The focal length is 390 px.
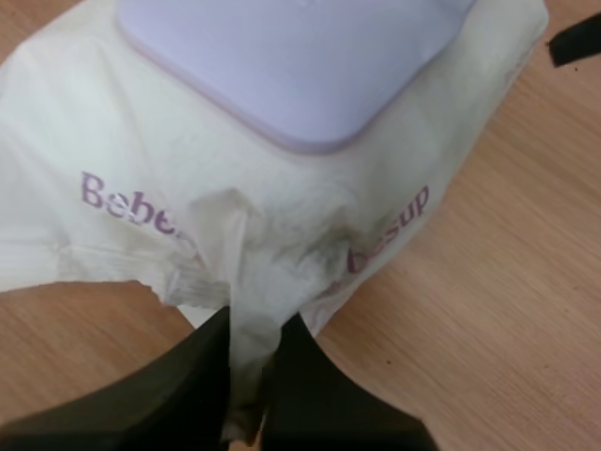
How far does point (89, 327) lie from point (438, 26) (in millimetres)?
145

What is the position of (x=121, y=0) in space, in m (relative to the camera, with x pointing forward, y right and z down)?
(0.092, -0.043, -0.054)

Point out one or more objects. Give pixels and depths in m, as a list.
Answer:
- lid (294, 55): 0.089 m
- pack (126, 154): 0.095 m

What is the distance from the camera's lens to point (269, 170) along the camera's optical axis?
3.41 inches

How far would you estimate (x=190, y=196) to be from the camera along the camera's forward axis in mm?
89

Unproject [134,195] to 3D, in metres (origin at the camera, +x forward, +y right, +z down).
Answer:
(0.099, -0.042, -0.008)

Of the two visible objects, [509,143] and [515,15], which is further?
[509,143]

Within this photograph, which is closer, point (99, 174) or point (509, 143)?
point (99, 174)

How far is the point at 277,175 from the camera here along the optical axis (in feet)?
0.284

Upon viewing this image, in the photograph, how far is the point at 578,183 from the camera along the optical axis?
0.646ft

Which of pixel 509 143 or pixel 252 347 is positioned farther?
pixel 509 143

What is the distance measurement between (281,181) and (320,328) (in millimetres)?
78

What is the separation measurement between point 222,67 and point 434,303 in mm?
123

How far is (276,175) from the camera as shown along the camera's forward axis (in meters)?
0.086

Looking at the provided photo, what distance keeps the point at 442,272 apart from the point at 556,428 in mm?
71

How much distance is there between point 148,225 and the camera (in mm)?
103

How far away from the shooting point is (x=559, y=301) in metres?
0.169

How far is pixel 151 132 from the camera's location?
0.091m
